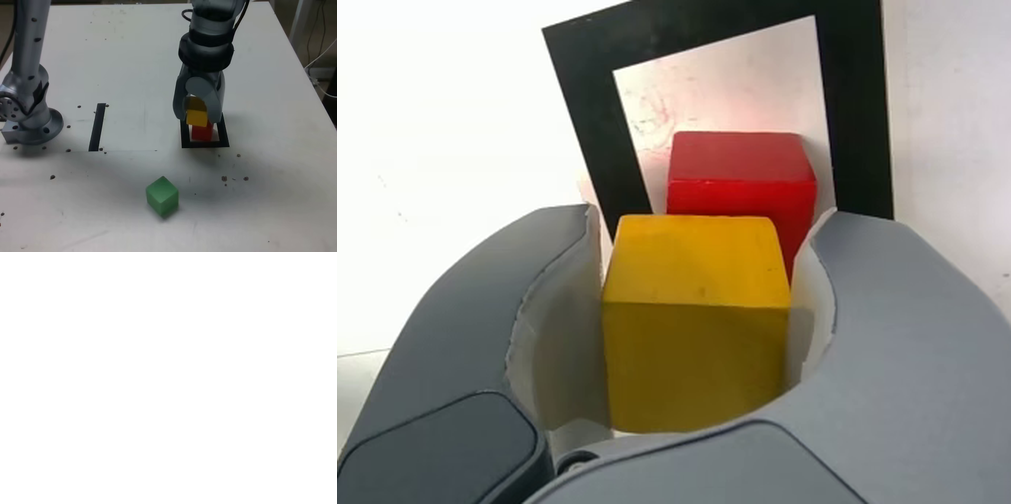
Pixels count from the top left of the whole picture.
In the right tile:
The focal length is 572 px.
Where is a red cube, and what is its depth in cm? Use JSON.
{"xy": [745, 182], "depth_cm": 15.0}
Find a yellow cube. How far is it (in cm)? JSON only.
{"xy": [696, 321], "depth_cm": 11.9}
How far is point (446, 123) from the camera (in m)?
0.198
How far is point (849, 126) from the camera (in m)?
0.179
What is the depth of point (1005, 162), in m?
0.178
